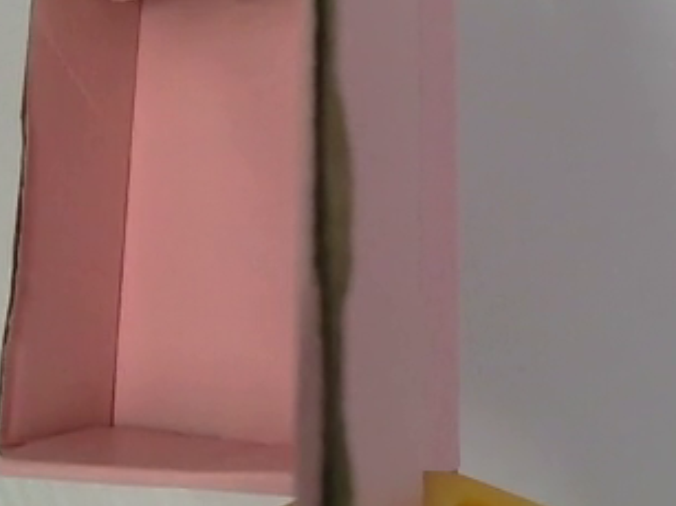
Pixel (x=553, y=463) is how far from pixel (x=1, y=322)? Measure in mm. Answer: 196 millimeters
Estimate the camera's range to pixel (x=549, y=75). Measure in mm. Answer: 351 millimeters
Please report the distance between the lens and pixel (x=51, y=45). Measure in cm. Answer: 18.0 centimeters
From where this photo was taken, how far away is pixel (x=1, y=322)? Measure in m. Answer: 0.276 meters
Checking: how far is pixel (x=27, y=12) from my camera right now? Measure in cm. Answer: 29.9 centimeters
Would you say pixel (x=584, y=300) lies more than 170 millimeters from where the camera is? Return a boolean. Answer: true
